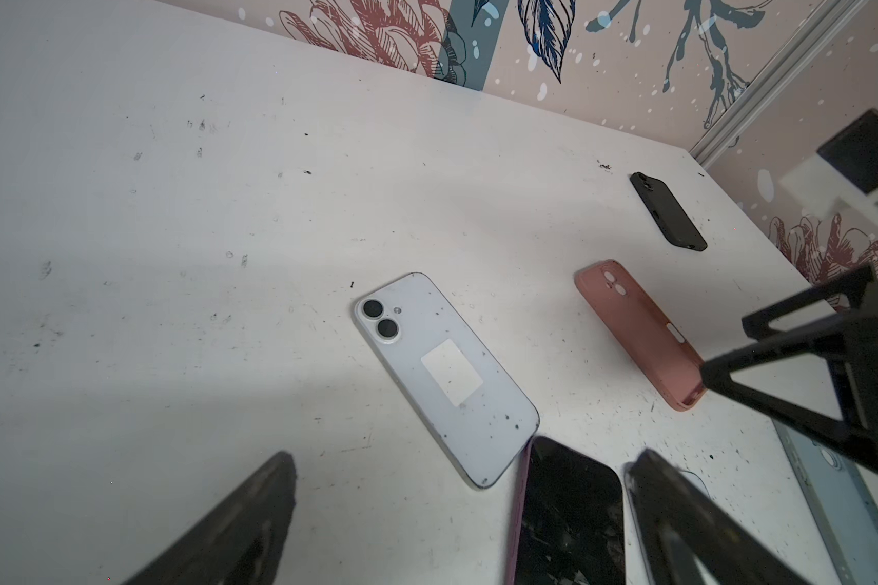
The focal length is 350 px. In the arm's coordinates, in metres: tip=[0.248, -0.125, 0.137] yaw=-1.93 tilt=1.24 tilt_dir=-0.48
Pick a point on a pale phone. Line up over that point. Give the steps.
Pale phone: pixel (445, 375)
Spot straight below the gripper: (374, 541)
Offset right in the picture ≈ 0.033 m
Offset up in the picture ≈ 0.088 m
Picture right, in the arm's axes = (cos(yaw), sin(yaw)) = (cos(-1.93), sin(-1.93)) = (-0.352, -0.936)
Picture up, in the arm's axes = (-sin(yaw), cos(yaw)) = (0.936, -0.352)
Move = offset right * picture right + offset up * picture up = 0.033 * (-0.352, -0.936) + 0.088 * (0.936, -0.352) = (0.071, -0.062) m
New position = tip + move = (0.248, -0.125) + (0.071, -0.062) = (0.319, -0.187) m
Length of the move = sqrt(0.071^2 + (-0.062)^2) = 0.094 m
Lined up to begin with (within 0.02 m)? 0.094 >= 0.02, so no
